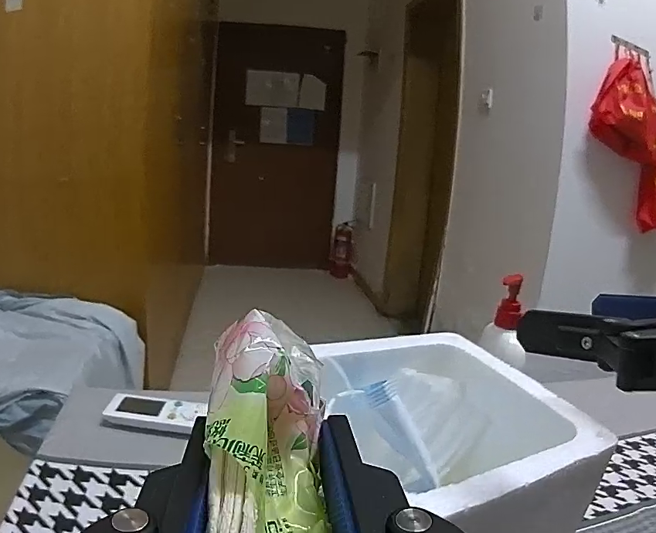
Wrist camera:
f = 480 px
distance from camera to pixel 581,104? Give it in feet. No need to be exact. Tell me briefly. Maybe 4 ft.
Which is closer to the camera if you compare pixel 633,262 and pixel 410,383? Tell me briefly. Pretty sure it's pixel 410,383.
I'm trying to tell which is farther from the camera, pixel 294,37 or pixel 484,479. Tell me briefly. Pixel 294,37, I'd say.
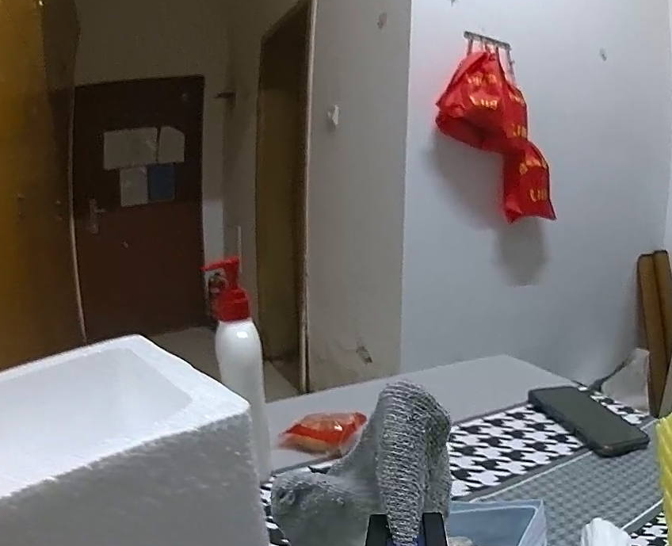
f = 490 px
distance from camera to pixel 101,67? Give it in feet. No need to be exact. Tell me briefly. Maybe 11 ft.
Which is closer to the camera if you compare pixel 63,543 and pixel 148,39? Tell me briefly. Pretty sure it's pixel 63,543.
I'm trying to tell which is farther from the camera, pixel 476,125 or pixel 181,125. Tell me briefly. Pixel 181,125, I'd say.
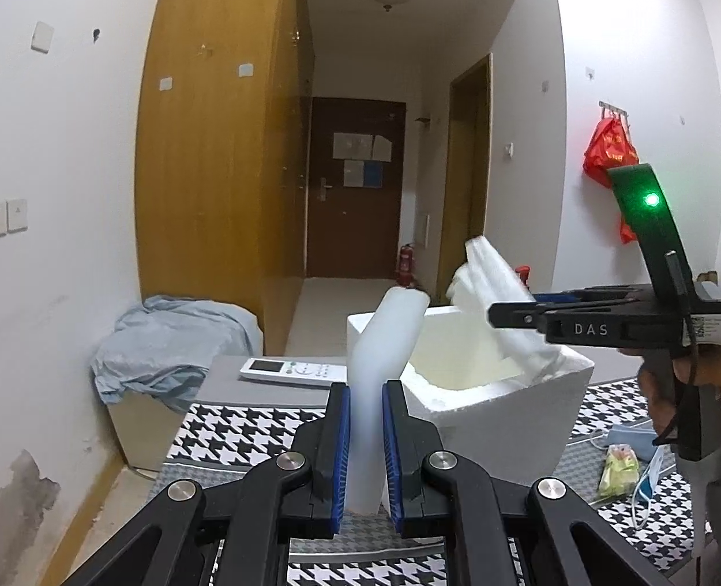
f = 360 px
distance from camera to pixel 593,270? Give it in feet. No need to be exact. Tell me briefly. Maybe 5 ft.
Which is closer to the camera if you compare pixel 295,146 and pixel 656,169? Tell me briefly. Pretty sure it's pixel 656,169.
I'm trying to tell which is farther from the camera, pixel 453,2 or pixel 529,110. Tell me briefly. Pixel 453,2, I'd say.
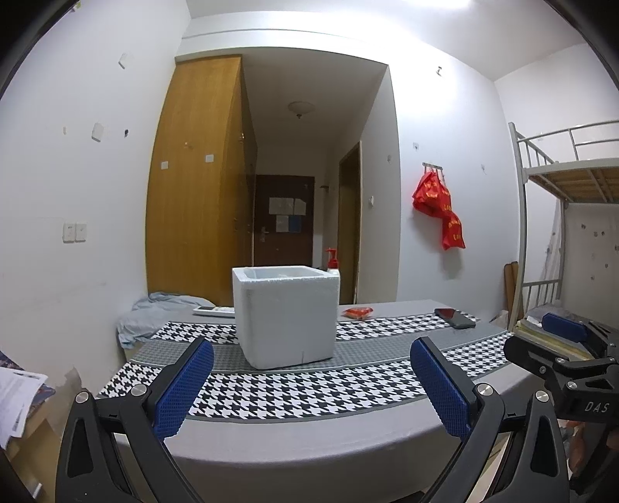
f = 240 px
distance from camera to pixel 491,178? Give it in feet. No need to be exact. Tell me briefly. Maybe 6 ft.
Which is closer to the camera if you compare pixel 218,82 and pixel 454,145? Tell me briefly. Pretty sure it's pixel 218,82.
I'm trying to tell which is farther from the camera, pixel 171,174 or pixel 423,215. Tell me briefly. Pixel 423,215, I'd say.
